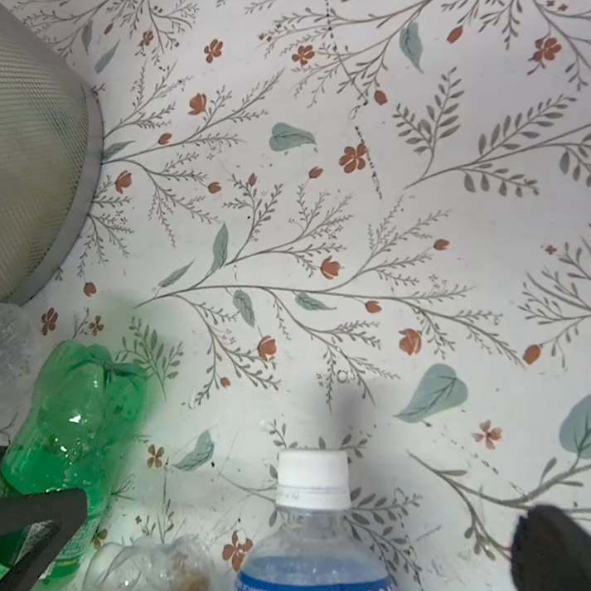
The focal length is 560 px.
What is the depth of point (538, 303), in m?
0.25
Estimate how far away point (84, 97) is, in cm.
42.4
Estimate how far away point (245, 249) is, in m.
0.33
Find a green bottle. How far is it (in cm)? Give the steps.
Location: (89, 394)
Opposite edges: (6, 451), (109, 495)
Apparent size = √((109 - 6)² + (495 - 451)²) = 112 px
Physical size ≈ 6.1 cm
Depth = focal length · physical size / apparent size = 560 · 6.1 / 112 = 30.5 cm
